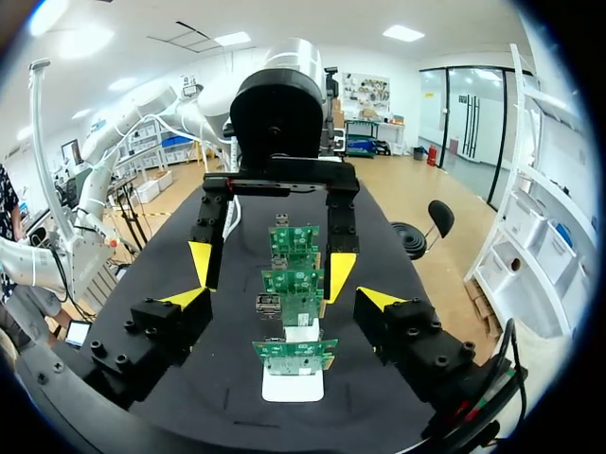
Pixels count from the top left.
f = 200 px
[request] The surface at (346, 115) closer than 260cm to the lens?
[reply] No
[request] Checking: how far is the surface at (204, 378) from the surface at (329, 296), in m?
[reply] 0.239m
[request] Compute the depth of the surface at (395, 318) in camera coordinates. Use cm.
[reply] 6.2cm
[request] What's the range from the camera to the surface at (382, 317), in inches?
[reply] 2.9in
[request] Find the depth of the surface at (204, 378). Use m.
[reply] 0.198m
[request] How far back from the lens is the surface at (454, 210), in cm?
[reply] 187.8cm
